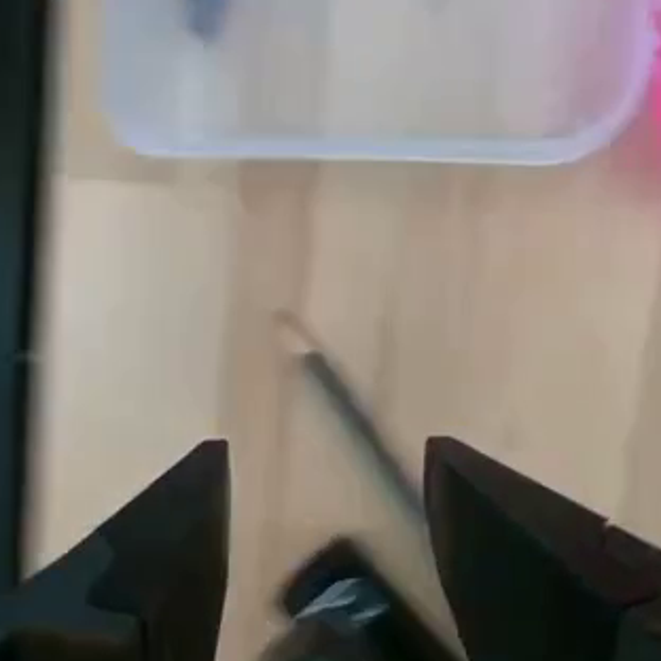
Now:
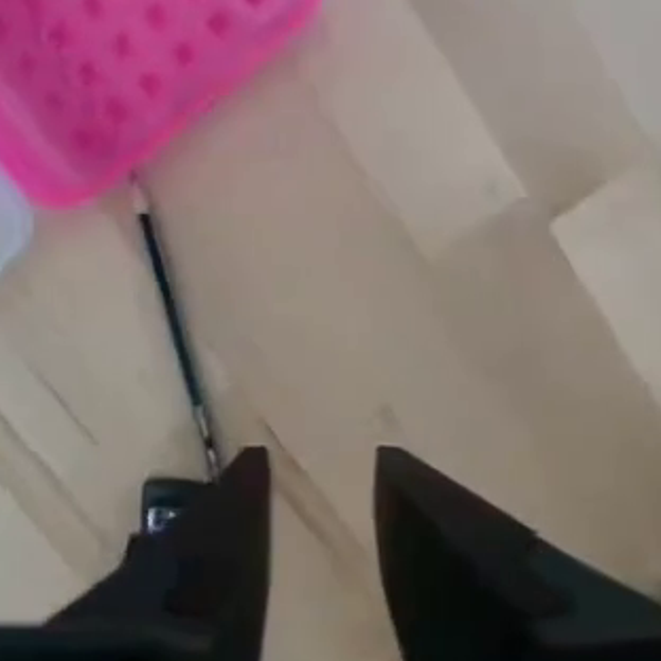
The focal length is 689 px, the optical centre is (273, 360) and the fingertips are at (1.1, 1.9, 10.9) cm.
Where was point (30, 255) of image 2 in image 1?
[524, 179]
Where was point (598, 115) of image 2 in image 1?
out of view
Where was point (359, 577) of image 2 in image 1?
out of view
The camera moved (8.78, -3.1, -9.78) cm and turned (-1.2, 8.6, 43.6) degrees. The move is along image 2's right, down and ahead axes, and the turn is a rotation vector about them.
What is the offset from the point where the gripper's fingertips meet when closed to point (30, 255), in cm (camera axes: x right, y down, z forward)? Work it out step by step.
Same point in image 1: (524, 179)
Lens distortion: small
Corrected for the turn = (524, 179) rotated by (1.2, -8.6, -43.6) degrees = (230, 85)
Parallax in x = 230 - 30 = 200 px
Pixels from centre = 230 - 273 = -43 px
Depth = (focal length * move right - pixels from centre * move ahead) / parallax = (689 * 8.78 - (-43) * (-9.78)) / 200 = (6049.42 - 420.54) / 200 = 5628.88 / 200 = 28.1 cm
Right of the camera = (x - centre x) * depth / focal length = (30 - 273) * 28.1 / 689 = -9.9 cm
Down from the camera = (y - centre y) * depth / focal length = (255 - 360) * 28.1 / 689 = -4.3 cm
Offset = (right, down, depth) - fingertips = (-9.9, -4.3, 28.1) - (1.1, 1.9, 10.9) = (-11.0, -6.2, 17.2) cm
Between the fingers? no
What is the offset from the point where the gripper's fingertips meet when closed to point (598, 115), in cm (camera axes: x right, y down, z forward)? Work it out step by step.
Same point in image 1: out of view, so can't triangulate
Depth by eye ~ 25.7 cm
Right of the camera ~ 12.3 cm
Down from the camera ~ -9.3 cm
Offset = (right, down, depth) - fingertips = (12.3, -9.3, 25.7) - (1.1, 1.9, 10.9) = (11.2, -11.2, 14.8) cm
Between the fingers? no
